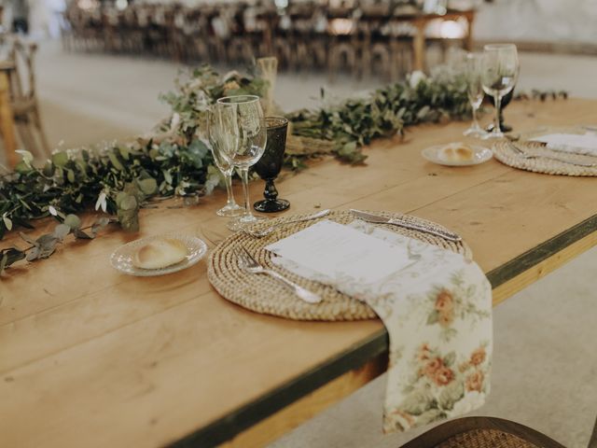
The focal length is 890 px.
From where this photo was taken, how far away is the folded napkin seen at (426, 329) in metres? Number only.
1.08
Let me check the distance from the folded napkin seen at (426, 329) to pixel (140, 287). Use metres. Number only.
0.39
how about the round woven charger seen at (282, 295), is it farther than 0.7 m from the camera
(yes/no)
Yes.
Say the depth of the crystal stemmed glass seen at (242, 143). Use metres. Number only.
1.34
Checking: how far is the white menu card seen at (342, 252) from my camera right now in metres? Number only.
1.22
